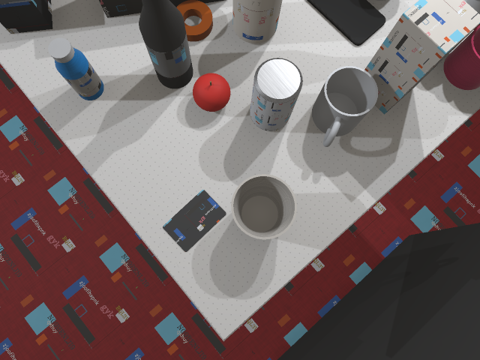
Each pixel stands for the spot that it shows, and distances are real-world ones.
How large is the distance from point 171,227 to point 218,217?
73 mm

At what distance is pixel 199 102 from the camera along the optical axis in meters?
0.620

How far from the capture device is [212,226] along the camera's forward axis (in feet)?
2.028

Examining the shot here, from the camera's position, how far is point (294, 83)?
0.540 m

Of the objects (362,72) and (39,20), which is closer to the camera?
(362,72)

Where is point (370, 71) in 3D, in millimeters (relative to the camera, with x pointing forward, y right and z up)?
(613, 199, 165)

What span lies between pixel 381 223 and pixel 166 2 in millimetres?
1285

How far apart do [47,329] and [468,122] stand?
179.2 centimetres

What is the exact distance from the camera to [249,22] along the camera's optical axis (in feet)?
2.045

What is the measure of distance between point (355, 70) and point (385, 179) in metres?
0.180

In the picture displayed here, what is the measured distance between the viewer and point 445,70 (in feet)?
2.233

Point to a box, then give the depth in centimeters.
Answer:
(418, 46), 50.1 centimeters

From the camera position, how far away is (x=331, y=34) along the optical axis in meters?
0.693

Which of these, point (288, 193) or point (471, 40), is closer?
point (288, 193)

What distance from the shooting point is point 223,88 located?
61.4 centimetres

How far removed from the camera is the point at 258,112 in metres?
0.598

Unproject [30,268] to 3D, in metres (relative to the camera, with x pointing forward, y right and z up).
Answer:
(1.474, -0.765, -0.324)

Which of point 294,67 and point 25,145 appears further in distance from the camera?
point 25,145
